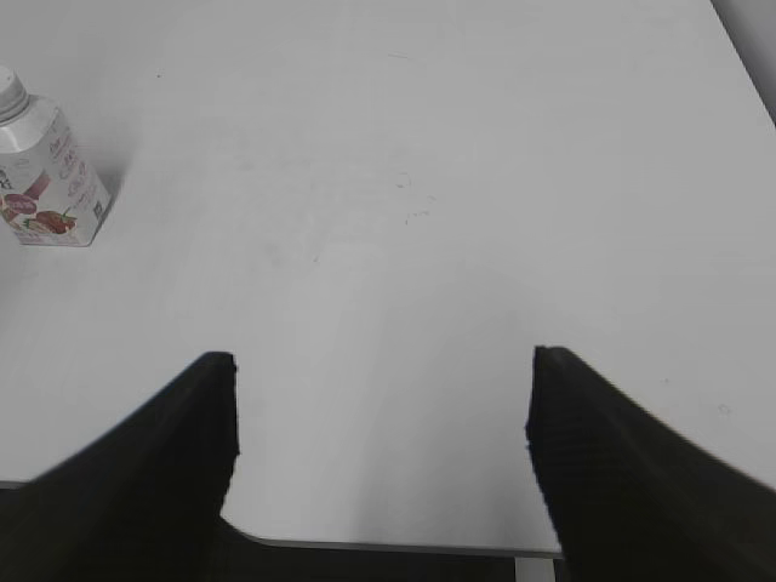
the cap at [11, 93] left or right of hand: Left.
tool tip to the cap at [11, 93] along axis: 28.1 centimeters.
